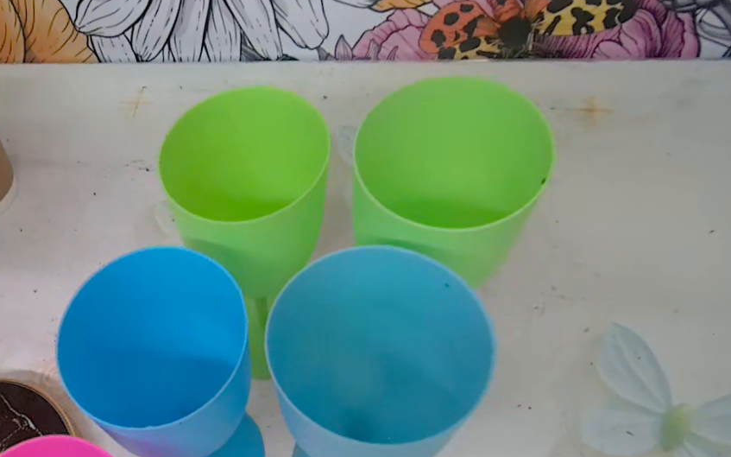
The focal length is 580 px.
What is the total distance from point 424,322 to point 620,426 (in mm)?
187

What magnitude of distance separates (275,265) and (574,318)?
0.227 meters

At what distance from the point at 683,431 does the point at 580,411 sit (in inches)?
2.09

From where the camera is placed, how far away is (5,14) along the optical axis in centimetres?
56.4

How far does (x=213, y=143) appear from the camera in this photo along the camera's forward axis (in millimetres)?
319

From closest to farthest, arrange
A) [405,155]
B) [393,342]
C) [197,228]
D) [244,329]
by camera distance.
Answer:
[244,329] < [197,228] < [393,342] < [405,155]

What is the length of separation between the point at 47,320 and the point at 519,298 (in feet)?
1.136

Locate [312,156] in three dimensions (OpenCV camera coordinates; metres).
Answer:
(-0.030, -0.033, 0.317)

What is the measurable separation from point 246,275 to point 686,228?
32.3 cm

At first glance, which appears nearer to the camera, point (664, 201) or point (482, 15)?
point (664, 201)

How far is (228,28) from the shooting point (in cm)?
58.0

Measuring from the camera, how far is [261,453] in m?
0.361

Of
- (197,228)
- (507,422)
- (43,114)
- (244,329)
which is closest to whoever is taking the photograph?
(244,329)

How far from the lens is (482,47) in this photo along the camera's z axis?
0.598m

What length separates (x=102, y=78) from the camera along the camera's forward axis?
0.563 m

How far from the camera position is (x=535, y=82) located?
56.1cm

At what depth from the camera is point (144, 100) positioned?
546 millimetres

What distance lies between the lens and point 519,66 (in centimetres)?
57.1

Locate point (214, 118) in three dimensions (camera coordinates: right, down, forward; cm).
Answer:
(-8.0, -5.4, 31.2)

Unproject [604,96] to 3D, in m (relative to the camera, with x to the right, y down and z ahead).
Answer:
(0.170, -0.087, 0.553)

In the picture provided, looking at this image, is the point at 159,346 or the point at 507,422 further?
the point at 507,422

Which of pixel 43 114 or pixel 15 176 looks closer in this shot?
pixel 15 176

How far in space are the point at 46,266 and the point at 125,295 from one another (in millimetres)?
232
